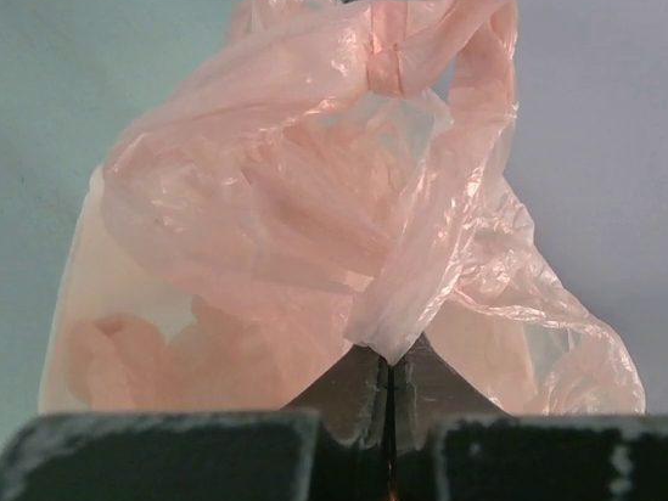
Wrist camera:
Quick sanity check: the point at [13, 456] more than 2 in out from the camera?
no
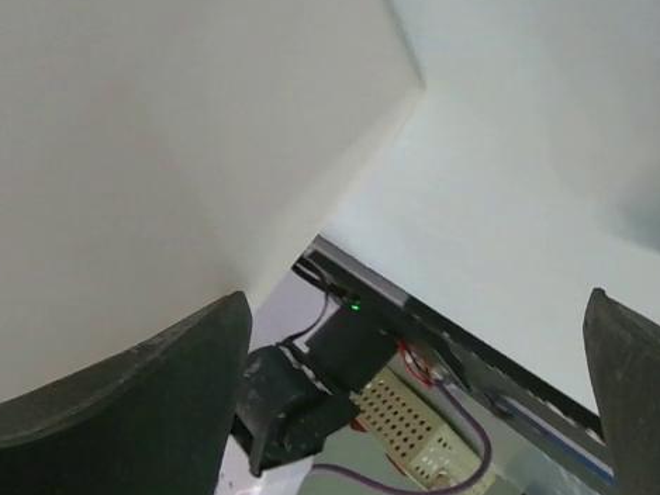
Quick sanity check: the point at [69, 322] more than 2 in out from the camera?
yes
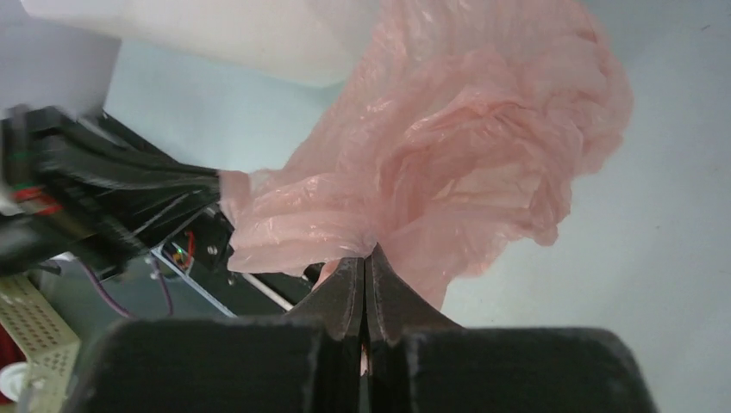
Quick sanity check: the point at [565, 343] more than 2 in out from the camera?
no
